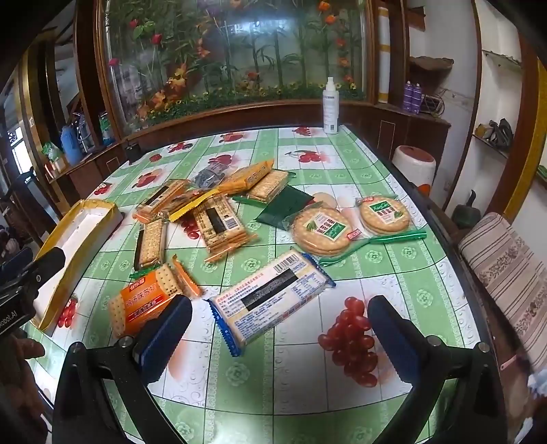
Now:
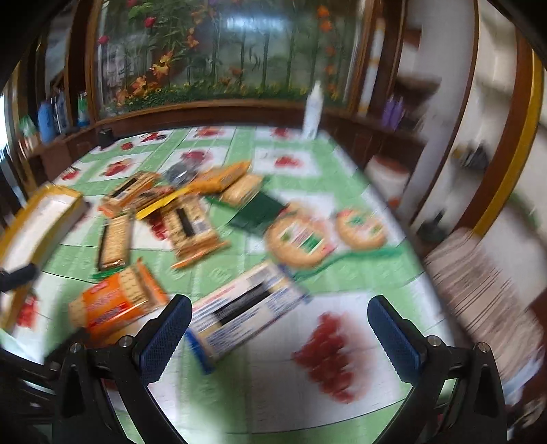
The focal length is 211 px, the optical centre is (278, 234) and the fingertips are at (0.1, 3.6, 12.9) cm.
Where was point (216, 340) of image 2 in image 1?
[244, 324]
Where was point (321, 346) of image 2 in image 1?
[346, 329]
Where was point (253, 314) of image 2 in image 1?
[280, 299]
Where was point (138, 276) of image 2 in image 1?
[173, 271]
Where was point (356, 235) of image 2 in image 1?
[380, 220]
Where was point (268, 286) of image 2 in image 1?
[294, 272]
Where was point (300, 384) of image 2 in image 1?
[325, 366]
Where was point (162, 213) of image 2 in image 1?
[194, 214]
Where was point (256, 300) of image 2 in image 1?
[283, 285]
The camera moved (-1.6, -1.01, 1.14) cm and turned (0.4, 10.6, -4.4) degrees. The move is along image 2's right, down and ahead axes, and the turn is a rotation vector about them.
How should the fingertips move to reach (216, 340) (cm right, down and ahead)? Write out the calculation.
Same point in image 1: (244, 324)
Lens distortion: too large to triangulate
Depth by eye ≈ 15.0 cm
Right of the camera ≈ -5.0 cm
Down from the camera ≈ 8.5 cm
Offset = (right, down, depth) - fingertips = (-5.0, 8.5, 15.0) - (0.1, 3.6, 12.9) = (-5.1, 4.9, 2.1) cm
Is that point where the fingertips would close? no
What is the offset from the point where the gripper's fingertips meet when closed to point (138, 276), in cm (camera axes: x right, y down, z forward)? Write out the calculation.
Same point in image 1: (173, 271)
Lens distortion: too large to triangulate
Depth by eye ≈ 18.3 cm
Right of the camera ≈ -14.7 cm
Down from the camera ≈ 4.3 cm
Offset = (right, down, depth) - fingertips = (-14.7, 4.3, 18.3) - (0.1, 3.6, 12.9) = (-14.8, 0.7, 5.4) cm
Is that point where the fingertips would close? no
